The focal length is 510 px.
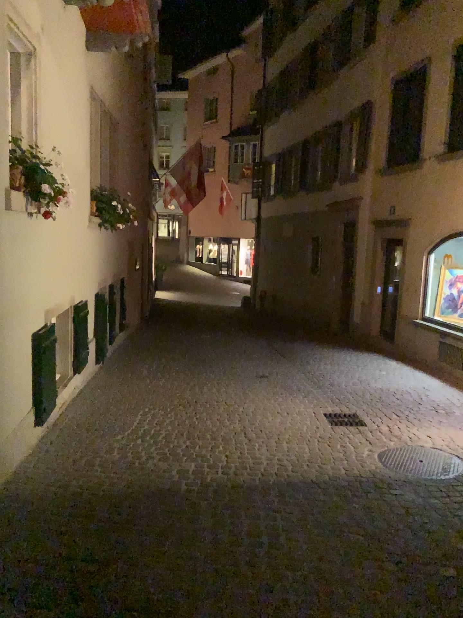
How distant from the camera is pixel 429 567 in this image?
2838mm

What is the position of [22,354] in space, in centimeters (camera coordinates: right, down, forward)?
(-162, 41, 397)

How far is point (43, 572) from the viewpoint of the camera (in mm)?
2641

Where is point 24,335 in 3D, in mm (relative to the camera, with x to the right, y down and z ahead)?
(-1615, 261, 4016)

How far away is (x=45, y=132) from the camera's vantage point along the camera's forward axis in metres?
4.30

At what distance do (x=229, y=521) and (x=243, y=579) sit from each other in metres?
0.61

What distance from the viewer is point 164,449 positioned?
14.5ft

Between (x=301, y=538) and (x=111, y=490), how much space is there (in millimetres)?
1375

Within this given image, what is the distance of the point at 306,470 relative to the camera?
4.12m

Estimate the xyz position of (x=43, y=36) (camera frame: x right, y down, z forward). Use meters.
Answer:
(-1.59, -2.26, 4.37)

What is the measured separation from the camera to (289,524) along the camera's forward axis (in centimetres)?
324

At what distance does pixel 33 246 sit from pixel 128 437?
1.87m

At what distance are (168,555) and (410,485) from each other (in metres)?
2.04

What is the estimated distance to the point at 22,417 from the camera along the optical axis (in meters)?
3.93

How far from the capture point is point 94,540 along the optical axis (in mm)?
2941

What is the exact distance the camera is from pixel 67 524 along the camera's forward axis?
3111 millimetres
